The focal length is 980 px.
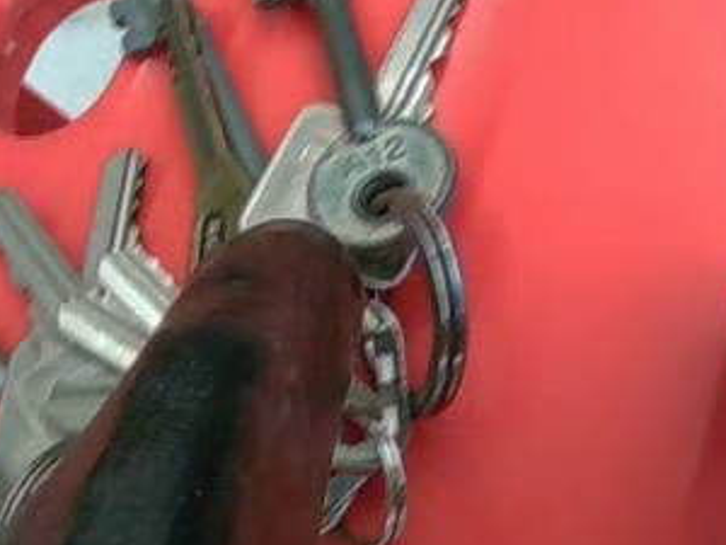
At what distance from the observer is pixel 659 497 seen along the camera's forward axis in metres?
0.100

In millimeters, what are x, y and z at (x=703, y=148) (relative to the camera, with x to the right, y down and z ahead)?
(41, -15, 113)

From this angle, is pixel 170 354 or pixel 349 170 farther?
pixel 349 170

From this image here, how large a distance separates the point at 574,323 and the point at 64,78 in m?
0.090

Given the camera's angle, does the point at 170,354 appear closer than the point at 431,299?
Yes

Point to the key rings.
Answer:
[448,318]

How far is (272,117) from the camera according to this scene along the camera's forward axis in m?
0.138

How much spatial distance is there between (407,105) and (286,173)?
17 mm

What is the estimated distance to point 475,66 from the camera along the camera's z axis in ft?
0.419

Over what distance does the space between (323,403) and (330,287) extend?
1.6 centimetres

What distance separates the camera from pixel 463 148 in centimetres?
12.5

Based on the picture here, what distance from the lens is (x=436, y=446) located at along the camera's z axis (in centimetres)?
11.1

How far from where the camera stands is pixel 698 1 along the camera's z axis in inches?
4.74

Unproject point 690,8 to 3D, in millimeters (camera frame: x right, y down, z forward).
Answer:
(42, -34, 121)

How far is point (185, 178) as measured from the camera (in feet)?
0.459

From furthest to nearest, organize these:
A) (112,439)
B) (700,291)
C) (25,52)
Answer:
(25,52), (700,291), (112,439)

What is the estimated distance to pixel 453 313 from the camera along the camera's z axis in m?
0.105

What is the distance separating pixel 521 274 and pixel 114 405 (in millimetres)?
60
